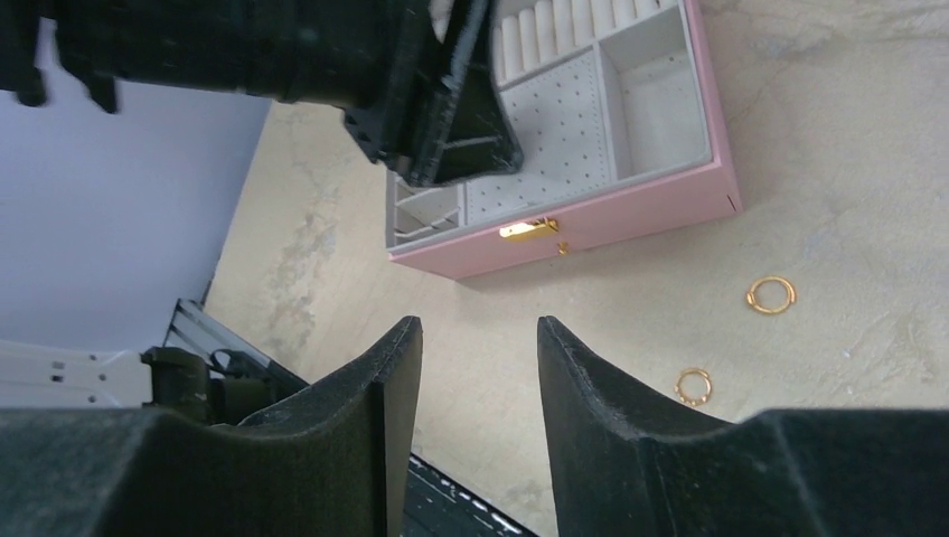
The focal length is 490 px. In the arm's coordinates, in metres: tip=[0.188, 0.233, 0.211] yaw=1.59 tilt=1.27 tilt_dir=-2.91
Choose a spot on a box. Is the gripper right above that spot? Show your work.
Box: at (627, 218)
Going straight down, the gripper lands at: (665, 378)
Offset right in the image ≈ 0.001 m
Offset up in the image ≈ 0.092 m
Image right, in the arm's axes = (cos(yaw), sin(yaw)) = (cos(1.59), sin(1.59)) = (-0.019, 1.000)
Image up, in the arm's axes = (-sin(yaw), cos(yaw)) = (-1.000, -0.019)
Move = offset right · image right + offset up · image up = 0.001 · (-0.019, 1.000) + 0.092 · (-1.000, -0.019) = (-0.092, -0.001) m
Goal = tip + move = (0.188, 0.233) + (-0.092, -0.001) = (0.096, 0.232) m
Length of the move = √((-0.092)² + (-0.001)²) = 0.092 m
Lined up (within 0.02 m)? 0.092 ≥ 0.02, so no
